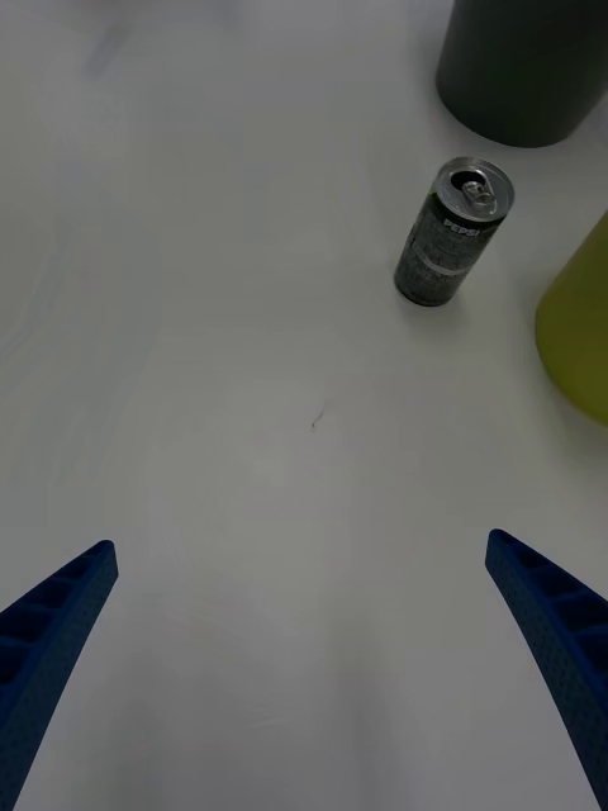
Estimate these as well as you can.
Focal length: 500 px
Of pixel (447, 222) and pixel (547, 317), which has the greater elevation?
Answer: It's pixel (447, 222).
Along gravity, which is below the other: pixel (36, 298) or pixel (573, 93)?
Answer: Pixel (36, 298) is lower.
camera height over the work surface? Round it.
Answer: The camera is at 32 centimeters.
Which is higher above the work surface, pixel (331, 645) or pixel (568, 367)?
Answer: Pixel (568, 367) is higher.
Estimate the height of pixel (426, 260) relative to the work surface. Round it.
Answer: It's 5 centimeters up.
